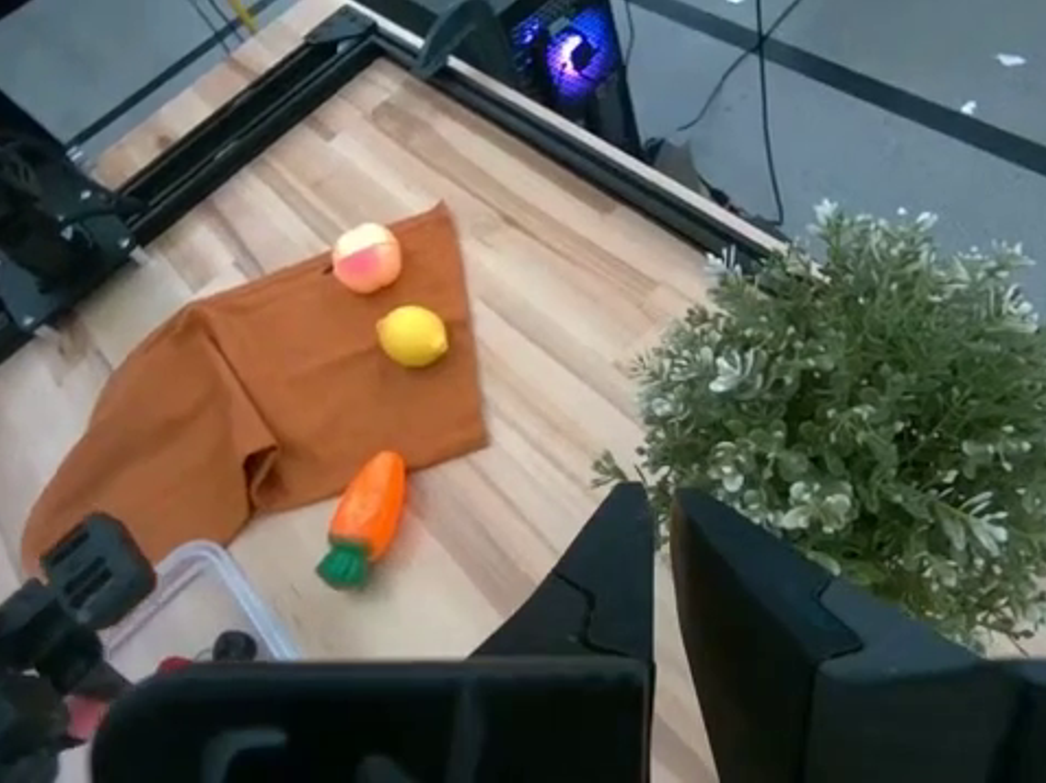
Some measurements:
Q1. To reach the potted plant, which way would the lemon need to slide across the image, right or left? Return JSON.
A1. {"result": "right"}

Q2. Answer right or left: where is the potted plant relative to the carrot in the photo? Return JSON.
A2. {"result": "right"}

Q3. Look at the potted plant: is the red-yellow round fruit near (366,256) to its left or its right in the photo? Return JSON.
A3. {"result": "left"}

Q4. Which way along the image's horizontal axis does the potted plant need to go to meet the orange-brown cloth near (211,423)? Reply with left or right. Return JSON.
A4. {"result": "left"}

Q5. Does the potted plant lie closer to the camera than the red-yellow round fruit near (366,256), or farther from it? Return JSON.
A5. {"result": "closer"}

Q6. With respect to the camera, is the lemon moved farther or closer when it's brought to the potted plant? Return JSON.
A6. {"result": "closer"}

